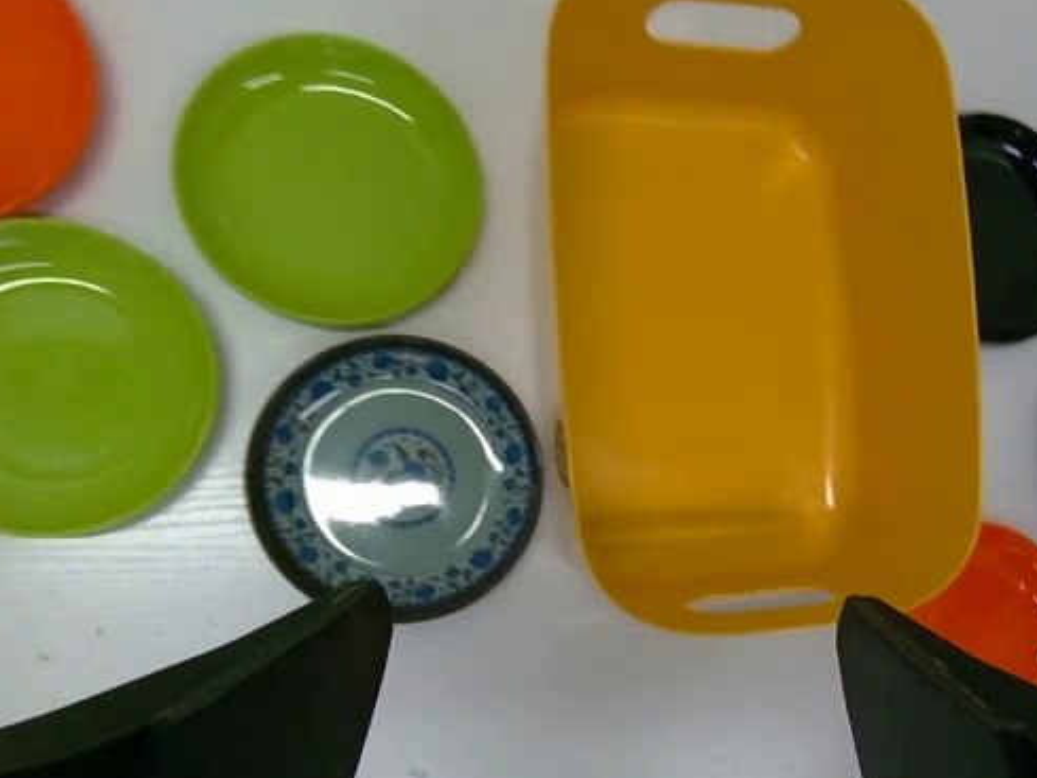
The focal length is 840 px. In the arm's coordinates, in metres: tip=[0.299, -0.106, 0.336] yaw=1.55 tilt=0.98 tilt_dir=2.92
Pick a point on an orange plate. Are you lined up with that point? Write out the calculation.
Orange plate: pixel (32, 96)
Where the gripper would land if lowered straight down: (466, 580)
Offset right in the image ~ -0.211 m
Offset up in the image ~ 0.232 m
Image right, in the arm's axes = (cos(yaw), sin(yaw)) = (cos(1.55), sin(1.55)) = (0.021, 1.000)
Image up, in the arm's axes = (-sin(yaw), cos(yaw)) = (-1.000, 0.021)
Move = offset right * image right + offset up * image up = -0.211 * (0.021, 1.000) + 0.232 * (-1.000, 0.021) = (-0.236, -0.206) m
New position = tip + move = (0.299, -0.106) + (-0.236, -0.206) = (0.063, -0.312) m
Length of the move = sqrt((-0.236)**2 + (-0.206)**2) = 0.313 m
Lined up (within 0.02 m)? 0.313 >= 0.02, so no
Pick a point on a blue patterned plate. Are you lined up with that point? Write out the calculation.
Blue patterned plate: pixel (395, 473)
Where the gripper would land if lowered straight down: (466, 580)
Offset right in the image ~ -0.038 m
Offset up in the image ~ 0.057 m
Image right, in the arm's axes = (cos(yaw), sin(yaw)) = (cos(1.55), sin(1.55)) = (0.021, 1.000)
Image up, in the arm's axes = (-sin(yaw), cos(yaw)) = (-1.000, 0.021)
Move = offset right * image right + offset up * image up = -0.038 * (0.021, 1.000) + 0.057 * (-1.000, 0.021) = (-0.058, -0.037) m
New position = tip + move = (0.299, -0.106) + (-0.058, -0.037) = (0.241, -0.143) m
Length of the move = sqrt((-0.058)**2 + (-0.037)**2) = 0.069 m
Lined up (within 0.02 m)? 0.069 >= 0.02, so no
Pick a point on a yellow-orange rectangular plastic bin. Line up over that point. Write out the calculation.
Yellow-orange rectangular plastic bin: pixel (766, 323)
Where the gripper would land if lowered straight down: (466, 580)
Offset right in the image ~ 0.175 m
Offset up in the image ~ 0.156 m
Image right, in the arm's axes = (cos(yaw), sin(yaw)) = (cos(1.55), sin(1.55)) = (0.021, 1.000)
Image up, in the arm's axes = (-sin(yaw), cos(yaw)) = (-1.000, 0.021)
Move = offset right * image right + offset up * image up = 0.175 * (0.021, 1.000) + 0.156 * (-1.000, 0.021) = (-0.152, 0.178) m
New position = tip + move = (0.299, -0.106) + (-0.152, 0.178) = (0.147, 0.072) m
Length of the move = sqrt((-0.152)**2 + 0.178**2) = 0.234 m
Already lined up (within 0.02 m)? 0.234 >= 0.02, so no
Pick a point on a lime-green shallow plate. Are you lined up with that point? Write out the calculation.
Lime-green shallow plate: pixel (329, 174)
Where the gripper would land if lowered straight down: (466, 580)
Offset right in the image ~ -0.076 m
Offset up in the image ~ 0.212 m
Image right, in the arm's axes = (cos(yaw), sin(yaw)) = (cos(1.55), sin(1.55)) = (0.021, 1.000)
Image up, in the arm's axes = (-sin(yaw), cos(yaw)) = (-1.000, 0.021)
Move = offset right * image right + offset up * image up = -0.076 * (0.021, 1.000) + 0.212 * (-1.000, 0.021) = (-0.214, -0.072) m
New position = tip + move = (0.299, -0.106) + (-0.214, -0.072) = (0.085, -0.178) m
Length of the move = sqrt((-0.214)**2 + (-0.072)**2) = 0.226 m
Lined up (within 0.02 m)? 0.226 >= 0.02, so no
